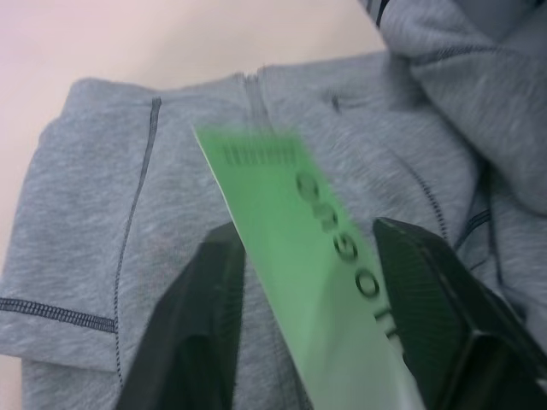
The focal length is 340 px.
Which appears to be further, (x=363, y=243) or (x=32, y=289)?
(x=32, y=289)

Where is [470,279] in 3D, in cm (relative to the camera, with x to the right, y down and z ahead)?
(4.0, 1.5, 6.8)

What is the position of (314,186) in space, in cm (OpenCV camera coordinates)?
(1.5, -0.7, 12.2)

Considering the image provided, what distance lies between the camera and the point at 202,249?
77mm

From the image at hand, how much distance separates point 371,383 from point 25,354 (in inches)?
5.53

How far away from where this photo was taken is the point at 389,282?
0.095 metres

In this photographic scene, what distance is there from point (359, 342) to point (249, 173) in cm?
6.1

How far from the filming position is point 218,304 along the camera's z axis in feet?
0.215

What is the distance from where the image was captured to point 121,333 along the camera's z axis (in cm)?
14.0

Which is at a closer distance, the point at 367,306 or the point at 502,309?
the point at 502,309

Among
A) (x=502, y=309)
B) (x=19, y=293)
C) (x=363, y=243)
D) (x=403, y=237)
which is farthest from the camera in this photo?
(x=19, y=293)

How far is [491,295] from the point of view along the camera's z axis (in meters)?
0.066

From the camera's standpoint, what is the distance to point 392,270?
0.304 ft

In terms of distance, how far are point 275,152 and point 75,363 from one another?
121 millimetres

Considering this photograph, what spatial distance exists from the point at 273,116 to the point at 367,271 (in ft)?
0.418

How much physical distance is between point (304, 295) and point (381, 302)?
2.4cm

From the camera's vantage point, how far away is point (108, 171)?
185mm

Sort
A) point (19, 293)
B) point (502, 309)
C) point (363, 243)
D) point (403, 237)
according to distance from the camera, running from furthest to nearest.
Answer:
point (19, 293) > point (363, 243) > point (403, 237) > point (502, 309)

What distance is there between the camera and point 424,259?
0.072 m

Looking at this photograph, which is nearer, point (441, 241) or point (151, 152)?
point (441, 241)

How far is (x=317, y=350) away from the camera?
86 millimetres

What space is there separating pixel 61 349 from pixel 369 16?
0.334 m

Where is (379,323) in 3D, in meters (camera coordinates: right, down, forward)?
(0.029, 0.032, 0.093)
